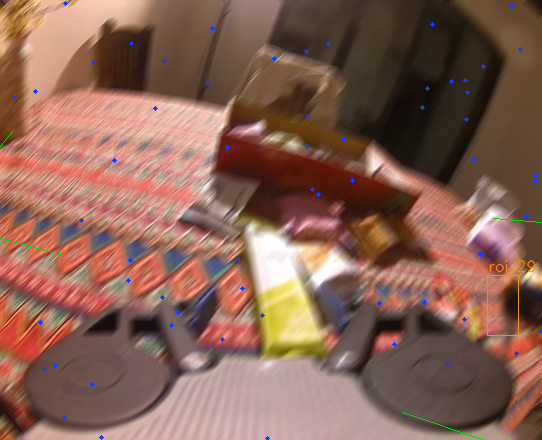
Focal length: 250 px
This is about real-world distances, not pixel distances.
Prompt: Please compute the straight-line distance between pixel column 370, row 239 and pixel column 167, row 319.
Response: 266 mm

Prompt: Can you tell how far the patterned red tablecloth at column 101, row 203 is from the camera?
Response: 224 mm

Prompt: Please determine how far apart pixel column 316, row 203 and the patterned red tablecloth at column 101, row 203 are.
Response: 252 mm

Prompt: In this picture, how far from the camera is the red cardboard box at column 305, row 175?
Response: 327 mm

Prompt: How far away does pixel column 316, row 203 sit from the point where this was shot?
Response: 312 mm

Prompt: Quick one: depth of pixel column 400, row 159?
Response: 2228 mm

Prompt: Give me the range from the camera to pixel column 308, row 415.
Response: 41 mm

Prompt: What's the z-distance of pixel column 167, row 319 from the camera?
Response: 80 mm

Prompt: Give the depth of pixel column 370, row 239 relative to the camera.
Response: 293 mm

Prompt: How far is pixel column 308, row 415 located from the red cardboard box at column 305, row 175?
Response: 308 mm

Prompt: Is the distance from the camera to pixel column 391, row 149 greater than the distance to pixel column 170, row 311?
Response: Yep

